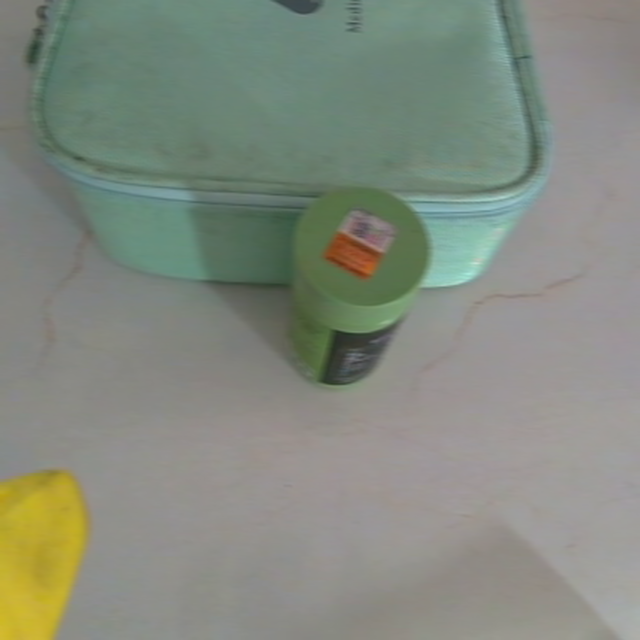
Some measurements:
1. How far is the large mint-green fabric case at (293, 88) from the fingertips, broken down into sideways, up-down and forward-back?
left 3.5 cm, up 3.8 cm and forward 19.2 cm
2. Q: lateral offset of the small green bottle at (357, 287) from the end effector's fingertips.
left 0.6 cm
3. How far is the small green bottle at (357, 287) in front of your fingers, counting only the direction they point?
11.0 cm
